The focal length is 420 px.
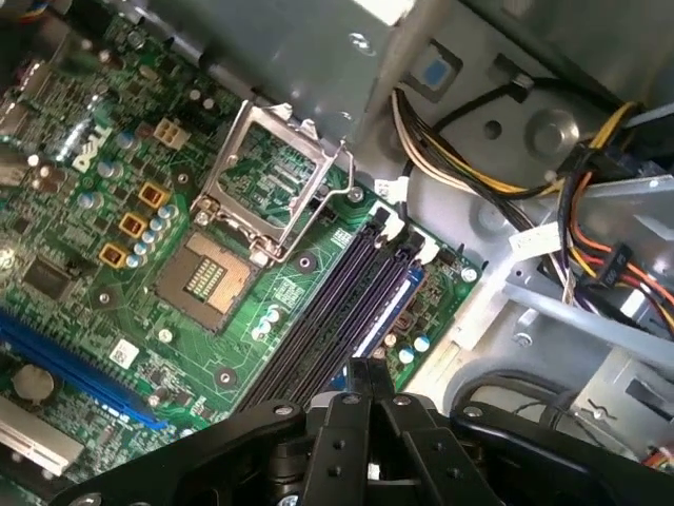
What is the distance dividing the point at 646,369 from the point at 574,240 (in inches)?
2.49

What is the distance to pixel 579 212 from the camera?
7.64 inches

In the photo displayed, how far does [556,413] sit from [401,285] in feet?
0.336

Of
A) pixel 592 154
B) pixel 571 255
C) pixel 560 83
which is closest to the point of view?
pixel 592 154

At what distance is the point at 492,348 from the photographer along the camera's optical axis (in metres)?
0.237

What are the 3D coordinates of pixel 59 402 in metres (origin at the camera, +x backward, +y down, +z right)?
(-0.221, 0.077, -0.149)

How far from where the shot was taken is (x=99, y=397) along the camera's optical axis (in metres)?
0.210

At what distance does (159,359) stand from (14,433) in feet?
0.252

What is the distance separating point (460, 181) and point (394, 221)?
0.049 meters

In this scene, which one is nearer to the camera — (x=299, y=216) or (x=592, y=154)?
(x=592, y=154)

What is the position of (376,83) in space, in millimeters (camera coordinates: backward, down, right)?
(-101, -42, 9)

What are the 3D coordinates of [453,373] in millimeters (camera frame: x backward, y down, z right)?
(-238, 66, 66)

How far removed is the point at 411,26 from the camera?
0.273 feet

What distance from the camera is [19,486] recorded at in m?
0.224

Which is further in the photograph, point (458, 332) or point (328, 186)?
point (458, 332)

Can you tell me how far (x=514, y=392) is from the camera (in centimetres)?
24.0

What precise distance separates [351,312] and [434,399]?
0.076 meters

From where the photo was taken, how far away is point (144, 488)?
0.077 metres

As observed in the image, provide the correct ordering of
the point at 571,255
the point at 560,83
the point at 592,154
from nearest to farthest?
the point at 592,154 → the point at 571,255 → the point at 560,83

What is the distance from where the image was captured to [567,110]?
0.221 meters

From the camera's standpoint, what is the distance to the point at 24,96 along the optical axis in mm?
203

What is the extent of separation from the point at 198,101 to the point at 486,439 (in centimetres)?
19.1
